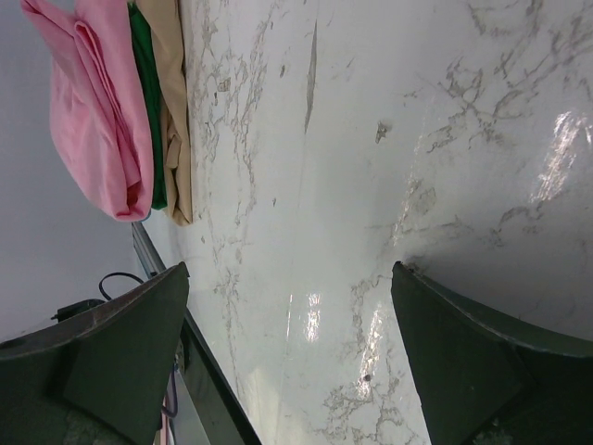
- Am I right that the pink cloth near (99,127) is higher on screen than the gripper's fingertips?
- yes
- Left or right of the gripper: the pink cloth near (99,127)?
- left
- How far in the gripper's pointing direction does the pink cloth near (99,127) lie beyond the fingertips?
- 205 millimetres
